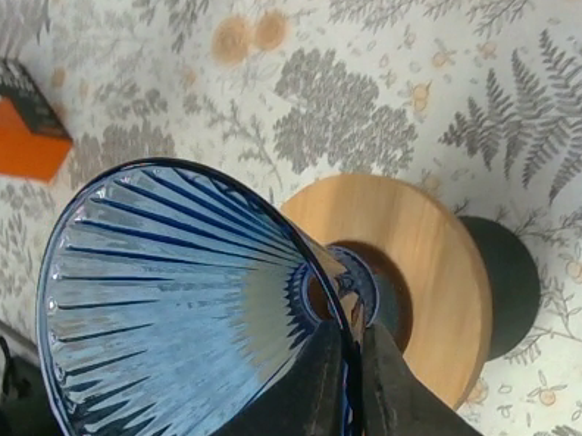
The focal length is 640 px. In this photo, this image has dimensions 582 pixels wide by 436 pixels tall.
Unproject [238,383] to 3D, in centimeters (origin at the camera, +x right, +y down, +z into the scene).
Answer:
(-1.5, 4.9, 18.8)

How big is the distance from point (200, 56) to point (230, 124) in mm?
68

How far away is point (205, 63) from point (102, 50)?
0.140 m

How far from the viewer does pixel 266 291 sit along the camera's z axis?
0.644 ft

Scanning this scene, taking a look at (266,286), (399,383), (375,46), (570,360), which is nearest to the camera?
(399,383)

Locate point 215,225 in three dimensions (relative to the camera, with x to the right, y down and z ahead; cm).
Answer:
(-2.0, 0.2, 17.4)

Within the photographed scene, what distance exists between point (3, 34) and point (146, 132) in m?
0.267

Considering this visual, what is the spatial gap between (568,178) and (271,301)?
232mm

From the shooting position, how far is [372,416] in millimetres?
86

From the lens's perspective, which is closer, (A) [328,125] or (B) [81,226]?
(B) [81,226]

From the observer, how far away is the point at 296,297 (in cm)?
20.2

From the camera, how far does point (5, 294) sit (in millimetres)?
723

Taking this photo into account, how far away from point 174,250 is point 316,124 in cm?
30.2

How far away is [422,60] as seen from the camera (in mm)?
414

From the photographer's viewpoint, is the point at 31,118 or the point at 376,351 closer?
the point at 376,351

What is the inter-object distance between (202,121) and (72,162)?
179 millimetres

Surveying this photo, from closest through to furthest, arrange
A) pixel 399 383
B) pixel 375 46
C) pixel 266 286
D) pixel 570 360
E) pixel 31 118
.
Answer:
pixel 399 383, pixel 266 286, pixel 570 360, pixel 375 46, pixel 31 118

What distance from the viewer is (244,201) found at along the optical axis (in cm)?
15.2

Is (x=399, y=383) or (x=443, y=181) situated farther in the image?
(x=443, y=181)

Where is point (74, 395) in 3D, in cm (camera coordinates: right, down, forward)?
(-5.7, 4.7, 17.2)

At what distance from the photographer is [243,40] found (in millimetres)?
513

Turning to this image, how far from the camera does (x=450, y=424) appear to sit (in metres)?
0.081

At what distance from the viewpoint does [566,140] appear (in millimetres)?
354
